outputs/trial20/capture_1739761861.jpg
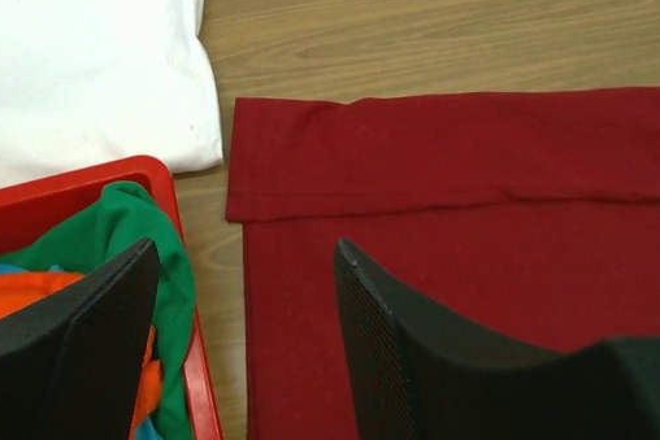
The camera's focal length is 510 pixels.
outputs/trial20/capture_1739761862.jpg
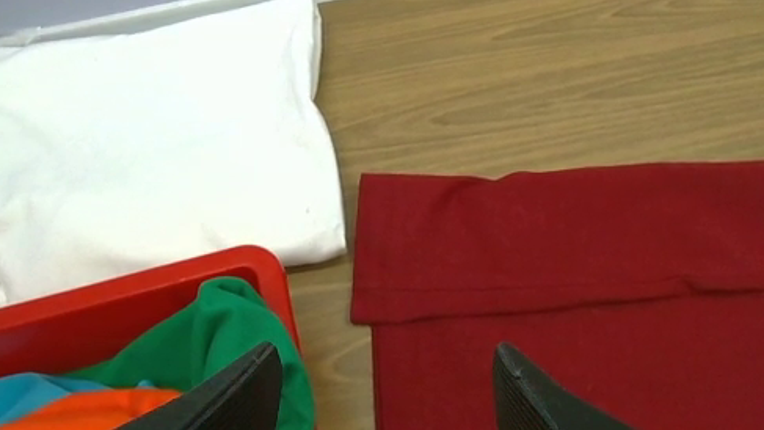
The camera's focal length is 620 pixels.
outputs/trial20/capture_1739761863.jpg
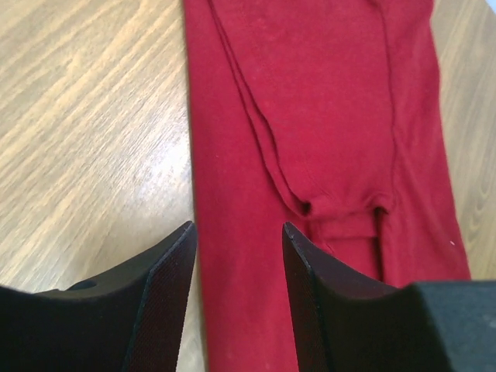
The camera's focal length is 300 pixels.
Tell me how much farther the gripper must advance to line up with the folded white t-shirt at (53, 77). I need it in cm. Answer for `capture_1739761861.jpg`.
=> 25.7 centimetres
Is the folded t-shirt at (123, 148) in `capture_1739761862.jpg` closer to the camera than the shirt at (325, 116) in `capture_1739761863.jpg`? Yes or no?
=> no
